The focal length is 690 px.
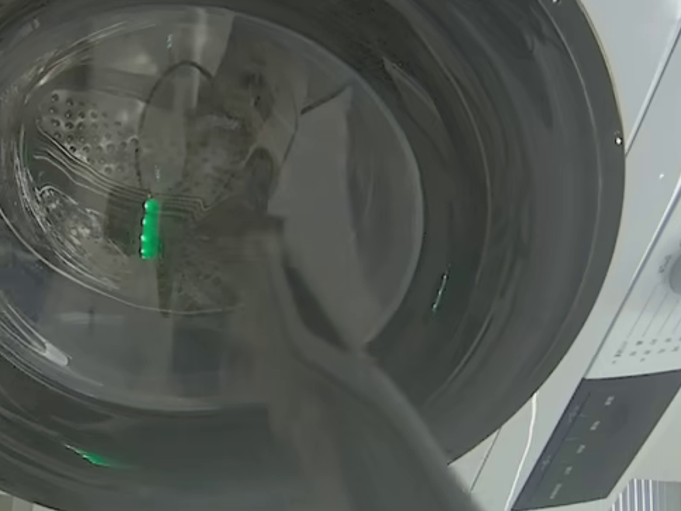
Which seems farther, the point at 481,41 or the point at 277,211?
the point at 277,211

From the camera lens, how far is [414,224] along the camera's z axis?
17.37 inches

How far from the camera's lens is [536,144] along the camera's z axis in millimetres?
391

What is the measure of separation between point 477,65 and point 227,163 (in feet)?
0.542

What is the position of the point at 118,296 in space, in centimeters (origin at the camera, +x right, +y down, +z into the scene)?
(-16.7, 3.3, 51.5)

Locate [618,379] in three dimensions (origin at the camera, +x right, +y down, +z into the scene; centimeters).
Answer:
(19.6, 9.0, 58.6)

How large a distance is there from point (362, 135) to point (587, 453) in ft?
1.219

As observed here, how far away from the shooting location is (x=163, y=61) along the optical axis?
0.392 metres

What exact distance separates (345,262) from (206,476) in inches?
7.54

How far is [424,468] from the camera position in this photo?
7.3 centimetres

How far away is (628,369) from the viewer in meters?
0.581

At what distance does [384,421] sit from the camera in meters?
0.077

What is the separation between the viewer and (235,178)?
458mm

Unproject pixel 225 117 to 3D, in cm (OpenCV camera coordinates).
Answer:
(-7.0, -8.7, 43.0)

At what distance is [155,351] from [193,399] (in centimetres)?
4.6

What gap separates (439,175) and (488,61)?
7.4 centimetres

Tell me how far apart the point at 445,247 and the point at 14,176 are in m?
0.277

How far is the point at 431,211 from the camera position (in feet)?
1.418

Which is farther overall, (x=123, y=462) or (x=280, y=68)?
(x=123, y=462)

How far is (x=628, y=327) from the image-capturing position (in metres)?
0.547
